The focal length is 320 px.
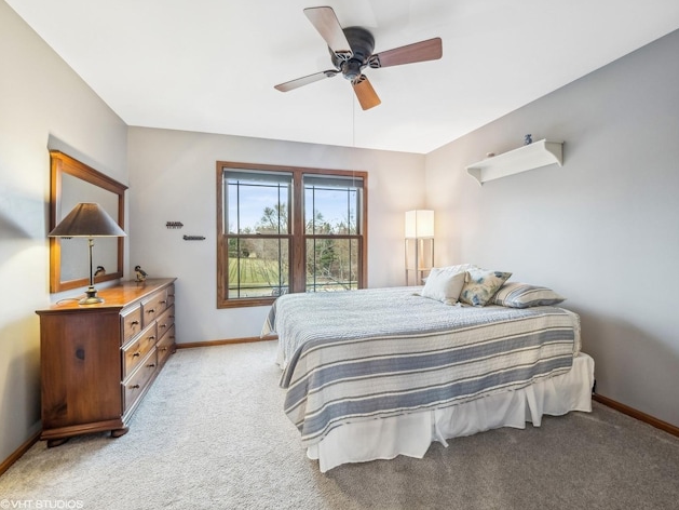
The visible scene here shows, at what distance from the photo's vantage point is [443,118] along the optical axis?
3.46 meters

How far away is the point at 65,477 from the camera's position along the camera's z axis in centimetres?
172

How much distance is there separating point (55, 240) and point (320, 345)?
2.07 m

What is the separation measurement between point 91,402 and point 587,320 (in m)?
3.73

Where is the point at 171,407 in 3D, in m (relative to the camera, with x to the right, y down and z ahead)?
(-1.31, 1.18, 2.45)

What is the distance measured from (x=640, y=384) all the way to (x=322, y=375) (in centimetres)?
235

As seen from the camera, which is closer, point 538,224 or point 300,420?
point 300,420

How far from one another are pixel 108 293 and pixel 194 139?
210 centimetres

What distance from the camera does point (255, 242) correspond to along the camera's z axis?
4134 millimetres

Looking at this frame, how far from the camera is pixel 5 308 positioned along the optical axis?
1.82m

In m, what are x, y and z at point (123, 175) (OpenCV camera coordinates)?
(-2.41, -0.89, 3.53)

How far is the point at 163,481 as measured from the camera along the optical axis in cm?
169

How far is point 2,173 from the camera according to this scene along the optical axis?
1799mm

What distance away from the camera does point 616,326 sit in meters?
2.42

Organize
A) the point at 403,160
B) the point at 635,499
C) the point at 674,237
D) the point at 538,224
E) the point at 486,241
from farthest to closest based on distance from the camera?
the point at 403,160 > the point at 486,241 > the point at 538,224 > the point at 674,237 > the point at 635,499

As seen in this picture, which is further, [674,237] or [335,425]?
[674,237]

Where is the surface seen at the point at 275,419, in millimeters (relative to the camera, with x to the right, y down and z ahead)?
(-465, 1197, 2300)

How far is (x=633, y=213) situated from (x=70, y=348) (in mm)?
3959

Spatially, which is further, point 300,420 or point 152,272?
point 152,272

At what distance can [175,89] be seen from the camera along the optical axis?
2.79 meters

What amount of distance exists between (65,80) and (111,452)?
8.70 feet

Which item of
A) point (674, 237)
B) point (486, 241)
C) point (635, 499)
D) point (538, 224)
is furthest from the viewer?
point (486, 241)

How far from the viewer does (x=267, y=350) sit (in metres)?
3.75
